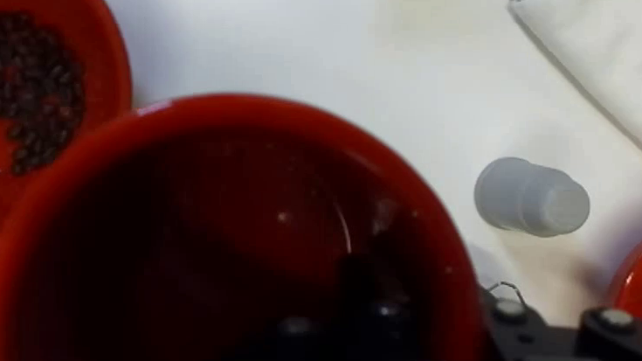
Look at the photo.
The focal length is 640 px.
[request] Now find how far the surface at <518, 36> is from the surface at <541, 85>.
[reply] 1.4 inches
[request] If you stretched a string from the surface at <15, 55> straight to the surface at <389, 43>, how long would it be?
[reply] 8.8 inches
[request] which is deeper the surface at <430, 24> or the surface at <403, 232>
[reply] the surface at <430, 24>
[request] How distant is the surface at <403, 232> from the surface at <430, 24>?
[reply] 11.9 inches
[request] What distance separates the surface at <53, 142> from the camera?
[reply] 14.7 inches
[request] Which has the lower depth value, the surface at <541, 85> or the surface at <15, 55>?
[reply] the surface at <15, 55>
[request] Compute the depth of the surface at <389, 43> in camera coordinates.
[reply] 16.1 inches
